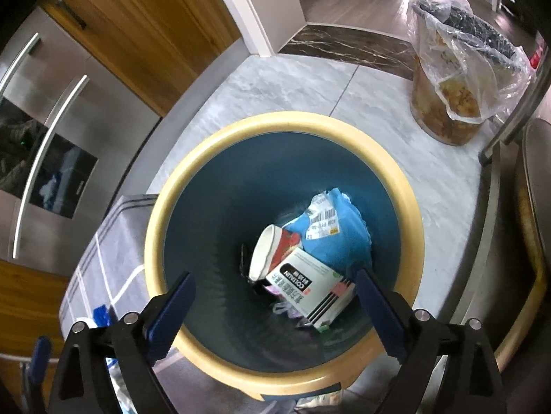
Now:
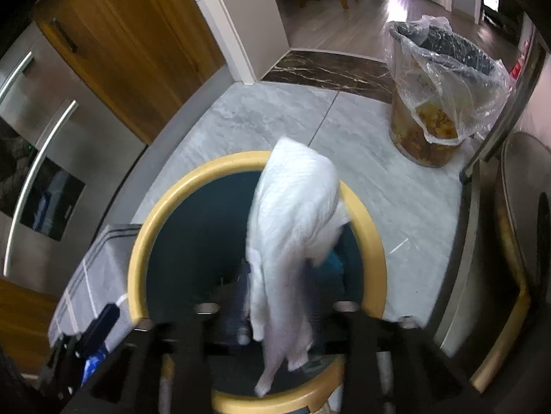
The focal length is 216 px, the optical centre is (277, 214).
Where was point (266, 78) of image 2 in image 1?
[283, 51]
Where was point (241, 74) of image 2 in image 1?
[258, 47]
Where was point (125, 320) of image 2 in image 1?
[140, 295]
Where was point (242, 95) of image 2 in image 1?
[259, 67]
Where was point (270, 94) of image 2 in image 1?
[289, 67]
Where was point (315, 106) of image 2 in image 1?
[335, 79]
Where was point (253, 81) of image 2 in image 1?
[270, 53]
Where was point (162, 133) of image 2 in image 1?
[177, 105]
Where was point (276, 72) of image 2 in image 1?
[294, 45]
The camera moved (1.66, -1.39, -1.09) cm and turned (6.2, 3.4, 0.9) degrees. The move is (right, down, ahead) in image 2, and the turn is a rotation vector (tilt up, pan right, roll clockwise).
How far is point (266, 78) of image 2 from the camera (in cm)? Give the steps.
Match in image 1: (283, 51)
Lens distortion: too large to triangulate
Depth ≈ 70.4 cm
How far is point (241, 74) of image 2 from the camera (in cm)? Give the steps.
Match in image 1: (258, 47)
Lens distortion: too large to triangulate
Depth ≈ 68.8 cm
